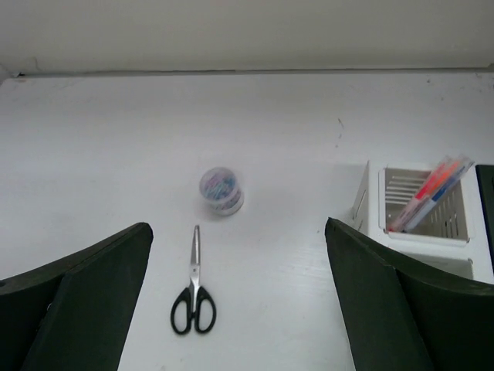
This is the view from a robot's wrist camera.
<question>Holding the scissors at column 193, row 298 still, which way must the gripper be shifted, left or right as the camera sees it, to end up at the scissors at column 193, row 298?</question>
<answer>left</answer>
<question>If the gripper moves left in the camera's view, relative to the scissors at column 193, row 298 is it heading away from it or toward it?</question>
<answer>toward it</answer>
